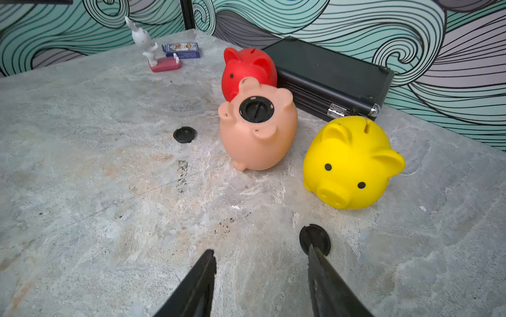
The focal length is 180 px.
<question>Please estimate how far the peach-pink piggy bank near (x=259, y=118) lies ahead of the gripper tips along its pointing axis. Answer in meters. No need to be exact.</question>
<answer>The peach-pink piggy bank near (x=259, y=118): 0.16 m.</answer>
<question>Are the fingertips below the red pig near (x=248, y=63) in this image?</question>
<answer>Yes.</answer>
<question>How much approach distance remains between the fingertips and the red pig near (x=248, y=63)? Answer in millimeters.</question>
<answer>Approx. 267 mm.</answer>
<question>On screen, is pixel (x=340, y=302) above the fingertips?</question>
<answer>No.</answer>
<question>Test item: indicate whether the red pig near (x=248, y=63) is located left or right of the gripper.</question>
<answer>It's left for the red pig near (x=248, y=63).</answer>
